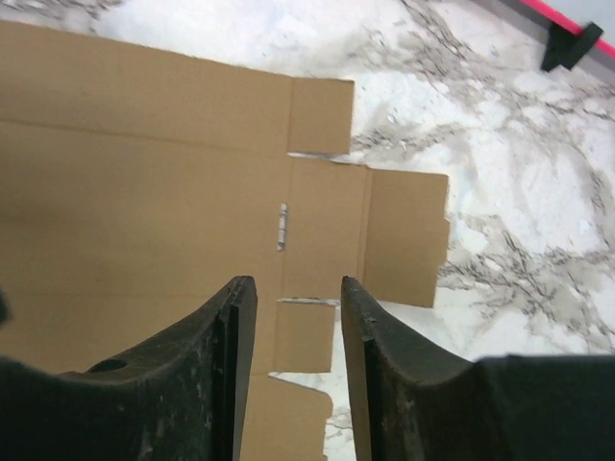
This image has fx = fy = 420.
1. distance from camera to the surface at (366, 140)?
~27.8 cm
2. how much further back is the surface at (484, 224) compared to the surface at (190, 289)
~6.5 cm
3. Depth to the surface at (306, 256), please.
~27.1 cm
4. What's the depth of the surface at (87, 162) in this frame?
~22.7 cm
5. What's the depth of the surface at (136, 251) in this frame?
~23.8 cm
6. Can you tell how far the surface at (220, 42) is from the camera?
~24.4 cm
